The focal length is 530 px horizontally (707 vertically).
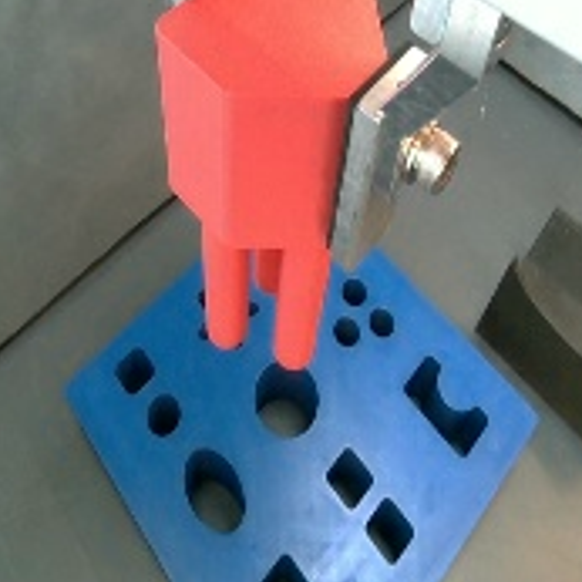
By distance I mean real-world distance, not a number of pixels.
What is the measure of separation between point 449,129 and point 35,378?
0.426m

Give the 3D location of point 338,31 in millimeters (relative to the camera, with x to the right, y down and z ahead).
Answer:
(11, -48, 129)

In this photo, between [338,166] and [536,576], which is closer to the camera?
[338,166]

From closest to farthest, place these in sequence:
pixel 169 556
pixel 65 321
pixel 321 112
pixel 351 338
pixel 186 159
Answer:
1. pixel 321 112
2. pixel 186 159
3. pixel 169 556
4. pixel 351 338
5. pixel 65 321

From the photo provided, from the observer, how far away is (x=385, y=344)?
378 mm

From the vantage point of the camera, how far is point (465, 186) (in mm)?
512

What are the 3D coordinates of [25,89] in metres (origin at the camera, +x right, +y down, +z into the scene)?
(-0.210, -0.120, 0.395)

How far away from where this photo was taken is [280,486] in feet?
1.085

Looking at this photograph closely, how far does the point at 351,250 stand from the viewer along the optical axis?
0.453 feet

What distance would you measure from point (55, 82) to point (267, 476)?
0.286 m

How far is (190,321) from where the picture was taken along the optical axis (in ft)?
1.227

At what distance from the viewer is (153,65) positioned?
45.5 cm

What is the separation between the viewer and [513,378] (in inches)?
16.98

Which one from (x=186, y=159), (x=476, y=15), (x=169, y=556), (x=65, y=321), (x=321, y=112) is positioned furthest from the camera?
(x=65, y=321)

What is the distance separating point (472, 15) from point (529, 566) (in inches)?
13.91

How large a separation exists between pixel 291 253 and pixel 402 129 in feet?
0.176

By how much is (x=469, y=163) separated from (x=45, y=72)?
39.2 cm

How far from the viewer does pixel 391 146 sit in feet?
0.386

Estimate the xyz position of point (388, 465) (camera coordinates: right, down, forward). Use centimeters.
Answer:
(6.1, 8.3, 34.2)

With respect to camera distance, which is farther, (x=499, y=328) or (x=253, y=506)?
(x=499, y=328)

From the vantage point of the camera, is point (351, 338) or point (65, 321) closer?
point (351, 338)

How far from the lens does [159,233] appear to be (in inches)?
18.32

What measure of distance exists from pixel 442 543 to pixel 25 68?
0.392 meters
